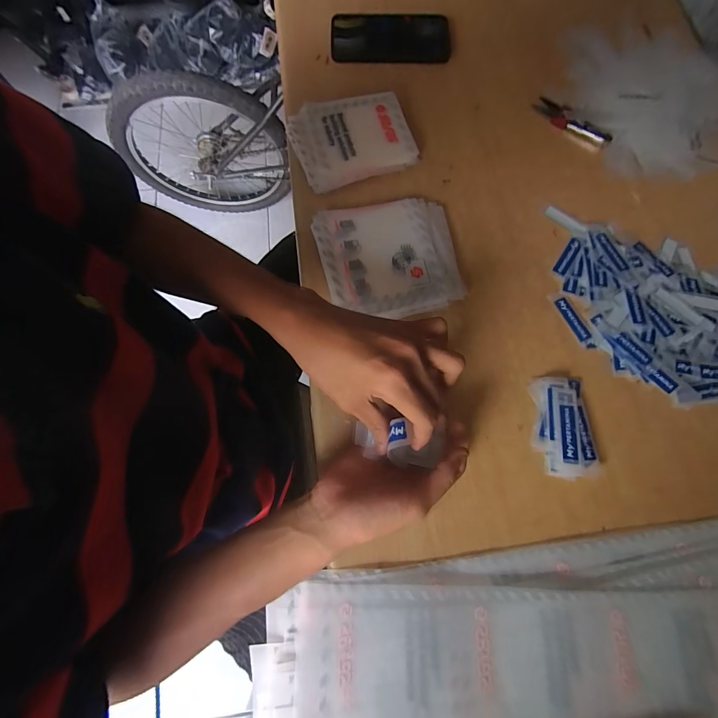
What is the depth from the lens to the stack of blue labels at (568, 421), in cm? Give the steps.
Edges: (546, 376), (571, 479)
Real size parallel to the image plane ≈ 10.0 cm
Size in the image = √((571 − 546)² + (479 − 376)²) = 106 px
Focal length ≈ 350 px
Depth = focal length × real size / size in the image = 350 × 10.0 / 106 = 33.0 cm
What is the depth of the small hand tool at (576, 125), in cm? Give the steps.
Edges: (535, 102), (609, 143)
Real size parallel to the image plane ≈ 10.5 cm
Size in the image = √((609 − 535)² + (143 − 102)²) = 85 px
Depth = focal length × real size / size in the image = 350 × 10.5 / 85 = 43.2 cm
